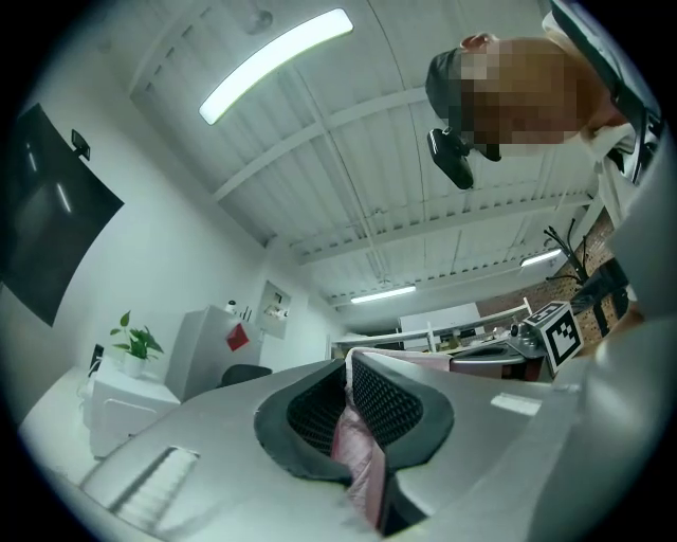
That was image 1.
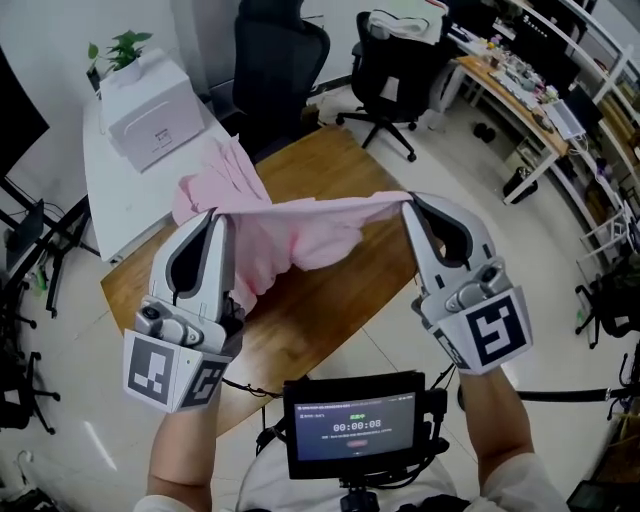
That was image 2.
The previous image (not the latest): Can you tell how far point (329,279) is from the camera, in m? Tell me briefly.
It's roughly 3.13 meters from the lens.
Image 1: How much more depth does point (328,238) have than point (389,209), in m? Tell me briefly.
Around 0.44 meters, I think.
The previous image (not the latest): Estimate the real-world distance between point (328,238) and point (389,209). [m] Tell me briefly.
That's roughly 0.93 meters.
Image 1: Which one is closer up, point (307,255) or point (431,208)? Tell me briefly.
Point (431,208) is closer.
